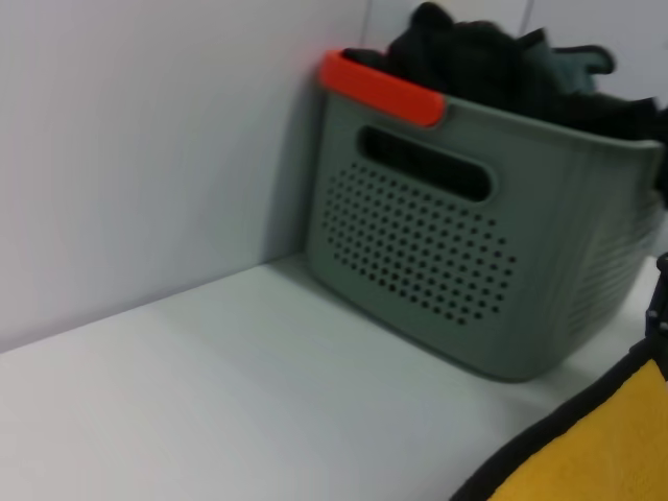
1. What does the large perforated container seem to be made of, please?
Plastic
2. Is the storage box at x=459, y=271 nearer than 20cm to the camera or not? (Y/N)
N.
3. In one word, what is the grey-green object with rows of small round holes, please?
Basket
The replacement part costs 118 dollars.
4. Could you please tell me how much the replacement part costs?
118 dollars
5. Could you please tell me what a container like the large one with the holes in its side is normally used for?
Holding laundry or household items
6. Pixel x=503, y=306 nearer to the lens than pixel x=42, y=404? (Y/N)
N.
